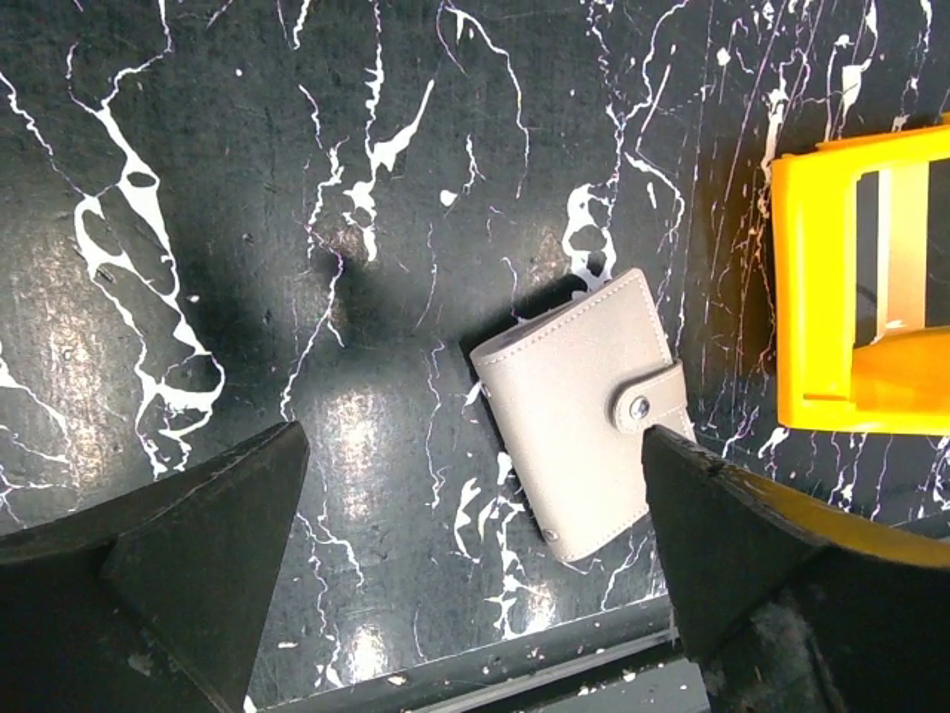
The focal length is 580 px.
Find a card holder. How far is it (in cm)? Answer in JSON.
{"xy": [582, 378], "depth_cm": 22.7}
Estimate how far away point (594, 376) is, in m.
0.23
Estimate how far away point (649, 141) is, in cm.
23.5
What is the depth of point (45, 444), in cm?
17.7
